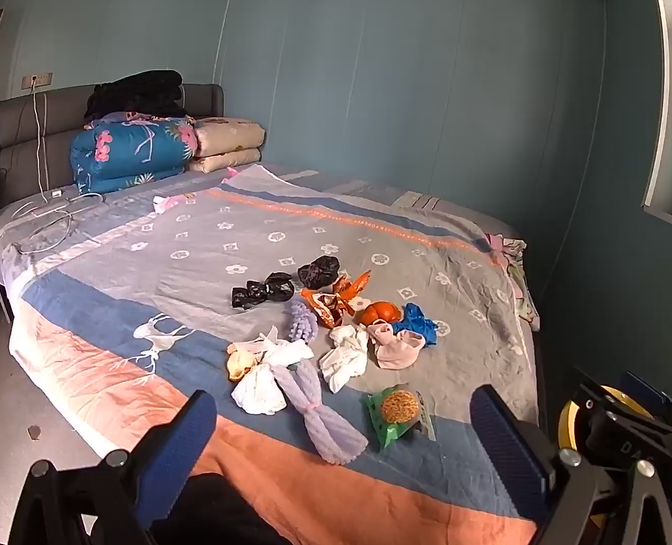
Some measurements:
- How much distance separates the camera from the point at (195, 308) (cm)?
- 52cm
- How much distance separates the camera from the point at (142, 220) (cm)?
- 90cm
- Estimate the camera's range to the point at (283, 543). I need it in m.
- 0.20m
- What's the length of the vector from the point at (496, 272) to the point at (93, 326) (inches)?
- 35in
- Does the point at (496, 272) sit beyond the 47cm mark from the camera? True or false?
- true
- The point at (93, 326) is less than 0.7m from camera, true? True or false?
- true
